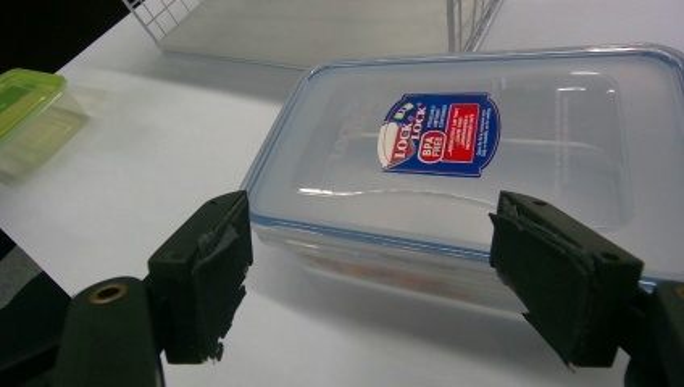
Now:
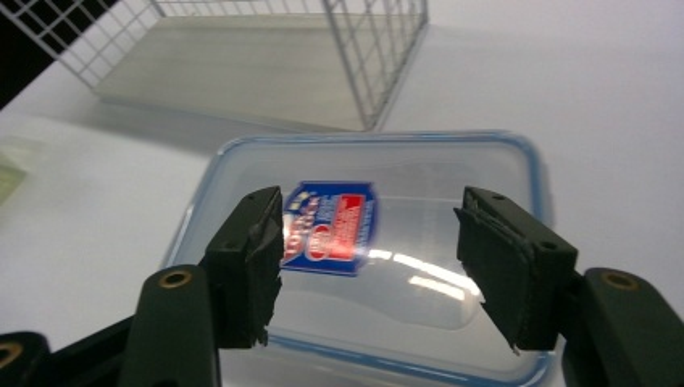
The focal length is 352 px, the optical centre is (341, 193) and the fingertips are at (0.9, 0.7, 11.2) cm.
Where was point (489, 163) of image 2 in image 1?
[626, 75]
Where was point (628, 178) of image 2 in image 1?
out of view
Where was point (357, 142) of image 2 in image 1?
[462, 61]
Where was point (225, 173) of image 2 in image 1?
[311, 96]
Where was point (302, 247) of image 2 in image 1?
[412, 151]
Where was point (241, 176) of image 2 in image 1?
[332, 95]
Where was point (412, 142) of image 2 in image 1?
[529, 58]
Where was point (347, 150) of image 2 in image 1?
[457, 65]
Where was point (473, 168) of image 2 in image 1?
[606, 80]
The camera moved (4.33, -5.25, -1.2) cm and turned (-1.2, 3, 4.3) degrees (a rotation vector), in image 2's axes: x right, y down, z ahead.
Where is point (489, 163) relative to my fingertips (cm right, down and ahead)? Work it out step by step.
Match in image 1: (626, 75)
Lens distortion: small
Without the rotation = (626, 75) rotated by (1.2, -3, -4.3) degrees = (589, 52)
Disparity in y = 52 − 163 = -111 px
Pixels from centre = 52 − 193 = -141 px
Depth = (focal length × move down − pixels from centre × move ahead) / disparity = (352 × (-5.25) − (-141) × (-1.2)) / (-111) = (-1848 − 169.2) / (-111) = -2017.2 / (-111) = 18.2 cm
Right of the camera = (x − centre x) × depth / focal length = (489 − 341) × 18.2 / 352 = 7.7 cm
Down from the camera = (y − centre y) × depth / focal length = (163 − 193) × 18.2 / 352 = -1.6 cm
Offset = (right, down, depth) − fingertips = (7.7, -1.6, 18.2) − (0.9, 0.7, 11.2) = (6.8, -2.3, 7.0) cm
If I closed now, would that point be between the fingertips? no
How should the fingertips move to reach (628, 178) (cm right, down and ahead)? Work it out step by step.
Match in image 1: out of view, so can't triangulate
Depth by eye ≈ 22.2 cm
Right of the camera ≈ 18.3 cm
Down from the camera ≈ -1.0 cm
Offset = (right, down, depth) − fingertips = (18.3, -1.0, 22.2) − (0.9, 0.7, 11.2) = (17.4, -1.7, 11.0) cm
If I closed now, would that point be between the fingertips? no
